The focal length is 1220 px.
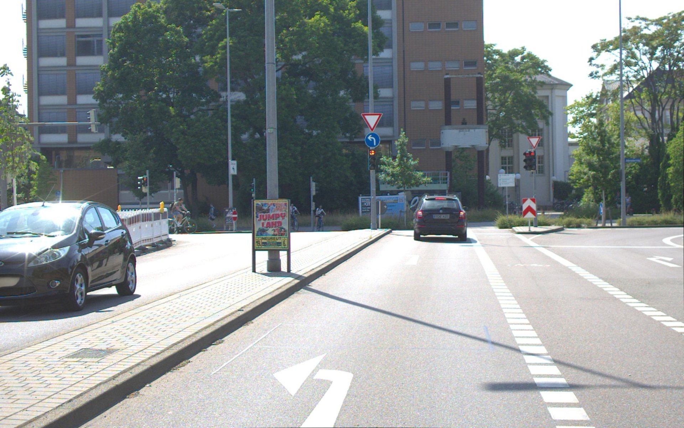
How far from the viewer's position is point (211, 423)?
321 inches

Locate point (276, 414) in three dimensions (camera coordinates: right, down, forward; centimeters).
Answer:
(-43, 140, 840)

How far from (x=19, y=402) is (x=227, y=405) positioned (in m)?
1.55

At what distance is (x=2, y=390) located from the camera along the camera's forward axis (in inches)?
338

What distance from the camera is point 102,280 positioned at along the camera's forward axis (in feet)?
54.1

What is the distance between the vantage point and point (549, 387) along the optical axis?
9.57 metres

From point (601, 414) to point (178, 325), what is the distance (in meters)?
5.61

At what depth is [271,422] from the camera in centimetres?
814

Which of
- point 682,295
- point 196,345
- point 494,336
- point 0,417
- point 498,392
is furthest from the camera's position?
point 682,295

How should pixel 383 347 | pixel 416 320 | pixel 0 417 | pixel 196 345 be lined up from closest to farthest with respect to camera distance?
pixel 0 417
pixel 196 345
pixel 383 347
pixel 416 320

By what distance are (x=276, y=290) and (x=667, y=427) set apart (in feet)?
32.8

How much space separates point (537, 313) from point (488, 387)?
20.7ft

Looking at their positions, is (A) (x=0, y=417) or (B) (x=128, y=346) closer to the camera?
(A) (x=0, y=417)

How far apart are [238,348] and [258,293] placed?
4944 mm

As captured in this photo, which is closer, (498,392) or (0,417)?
(0,417)

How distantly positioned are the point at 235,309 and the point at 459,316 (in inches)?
115

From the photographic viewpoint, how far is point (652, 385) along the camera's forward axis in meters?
9.75

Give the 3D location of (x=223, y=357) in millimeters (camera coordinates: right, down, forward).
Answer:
(-1070, 1351, 11227)

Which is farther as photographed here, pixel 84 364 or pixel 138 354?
pixel 138 354

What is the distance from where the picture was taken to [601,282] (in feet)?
70.1

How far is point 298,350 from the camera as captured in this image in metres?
11.9

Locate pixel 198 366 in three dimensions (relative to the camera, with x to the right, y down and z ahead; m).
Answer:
(-1.24, 1.36, 10.70)

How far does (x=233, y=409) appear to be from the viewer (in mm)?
8571
